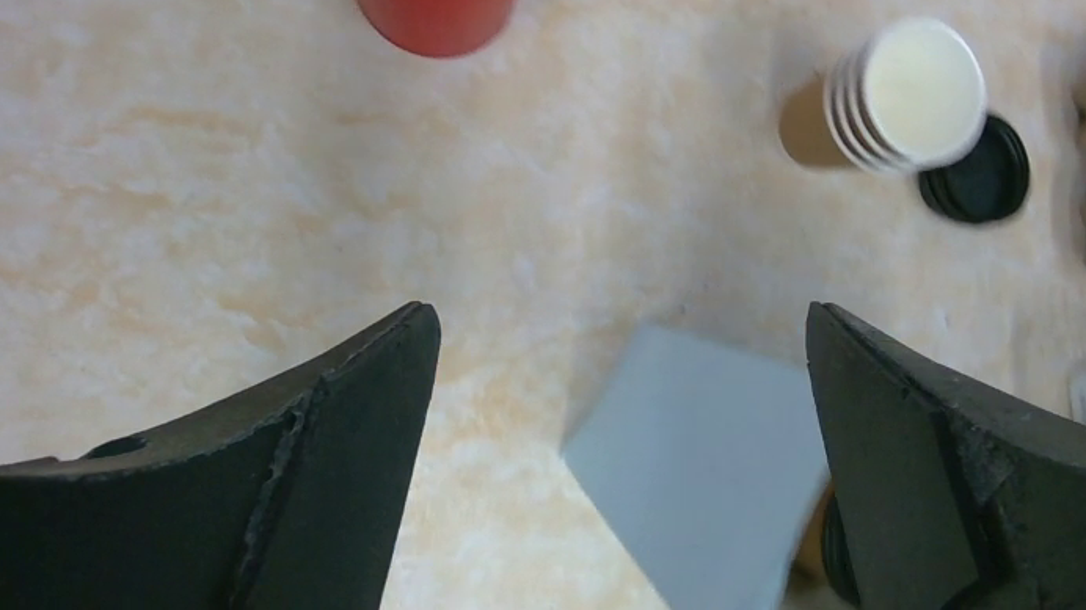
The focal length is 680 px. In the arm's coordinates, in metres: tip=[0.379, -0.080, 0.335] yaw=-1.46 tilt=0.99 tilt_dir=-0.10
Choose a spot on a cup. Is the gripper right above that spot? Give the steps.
Cup: at (893, 123)
Going straight down, the gripper lands at: (471, 304)
Gap right in the image ≈ 0.230 m
Gap up in the image ≈ 0.108 m
Image right, in the arm's axes = (cos(yaw), sin(yaw)) = (cos(-1.46), sin(-1.46)) = (0.111, -0.994)
Image up, in the arm's axes = (-sin(yaw), cos(yaw)) = (0.994, 0.111)
Move = gap right × image right + gap up × image up = 0.230 × (0.111, -0.994) + 0.108 × (0.994, 0.111) = (0.133, -0.217) m
New position = tip + move = (0.379, -0.080) + (0.133, -0.217) = (0.512, -0.297) m
Length of the move = √(0.133² + (-0.217)²) = 0.255 m
Lined up (within 0.02 m)? 0.255 ≥ 0.02, so no
